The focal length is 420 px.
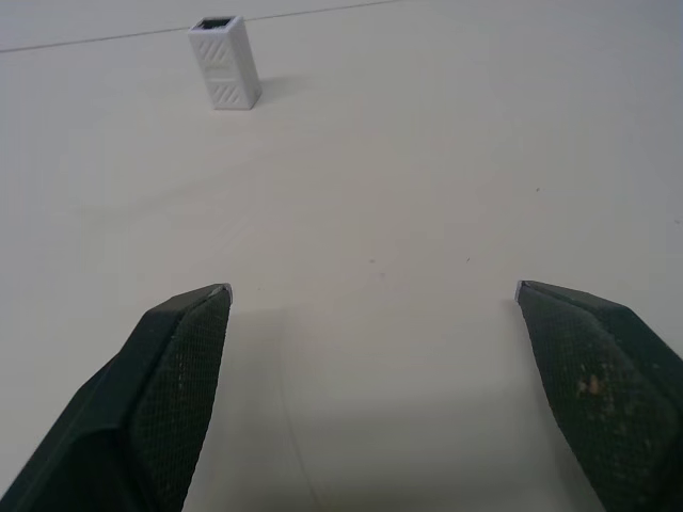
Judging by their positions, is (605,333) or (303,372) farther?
(303,372)

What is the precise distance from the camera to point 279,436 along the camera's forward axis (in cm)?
9.2

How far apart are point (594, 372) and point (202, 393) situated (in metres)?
0.070

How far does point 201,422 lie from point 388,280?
6.1 cm

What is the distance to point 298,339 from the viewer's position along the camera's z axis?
0.106m

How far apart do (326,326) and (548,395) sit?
5.2 cm

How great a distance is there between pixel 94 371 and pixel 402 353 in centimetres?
7.7

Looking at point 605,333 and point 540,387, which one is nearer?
point 605,333

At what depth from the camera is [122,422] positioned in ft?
0.184

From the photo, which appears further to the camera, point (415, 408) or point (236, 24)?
point (236, 24)

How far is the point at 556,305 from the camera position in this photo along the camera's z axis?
3.24 inches

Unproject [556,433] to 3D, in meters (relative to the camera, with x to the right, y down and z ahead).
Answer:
(0.046, 0.037, 0.089)

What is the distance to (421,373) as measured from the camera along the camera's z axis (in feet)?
0.326

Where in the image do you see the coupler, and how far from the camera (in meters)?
(224, 65), 0.175 meters

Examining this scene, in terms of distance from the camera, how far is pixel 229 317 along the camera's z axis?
113 mm

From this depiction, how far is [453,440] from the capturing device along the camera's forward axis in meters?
0.090

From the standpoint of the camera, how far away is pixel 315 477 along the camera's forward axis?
3.44 inches

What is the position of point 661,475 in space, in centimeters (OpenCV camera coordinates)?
(4.4, 3.0, 5.7)
